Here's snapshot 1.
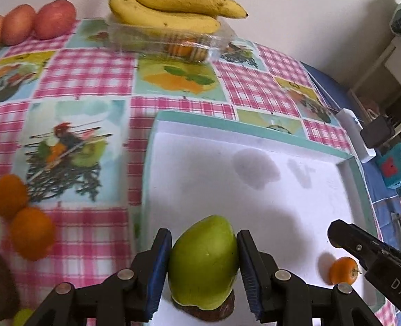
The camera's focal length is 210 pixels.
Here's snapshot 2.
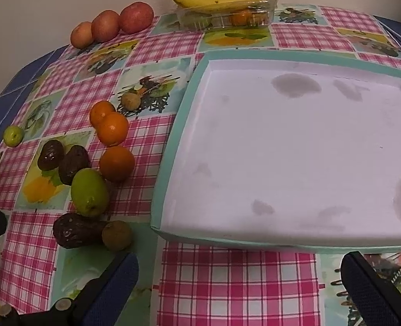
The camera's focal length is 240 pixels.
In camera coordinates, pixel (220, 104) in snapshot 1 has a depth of 0.253 m.
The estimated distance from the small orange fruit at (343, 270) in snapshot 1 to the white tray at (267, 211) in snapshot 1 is 0.110 m.
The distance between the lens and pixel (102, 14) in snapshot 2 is 0.443 m.
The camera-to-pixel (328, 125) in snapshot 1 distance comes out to 0.321 m.
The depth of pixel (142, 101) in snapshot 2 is 0.304 m.
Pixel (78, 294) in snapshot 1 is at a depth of 0.058 m.
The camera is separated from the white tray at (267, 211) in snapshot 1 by 0.200 m.
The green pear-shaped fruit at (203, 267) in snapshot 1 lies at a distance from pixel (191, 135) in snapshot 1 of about 0.150 m.
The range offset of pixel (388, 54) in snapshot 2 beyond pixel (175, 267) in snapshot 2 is 0.093 m.
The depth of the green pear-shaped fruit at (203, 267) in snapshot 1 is 0.085 m.
